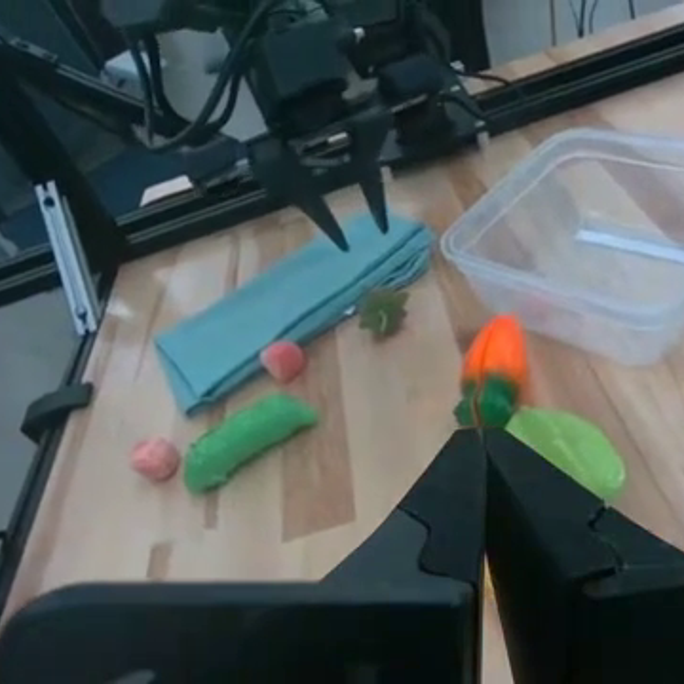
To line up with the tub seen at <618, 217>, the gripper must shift right.
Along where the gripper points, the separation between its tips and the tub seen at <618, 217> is 395 mm.
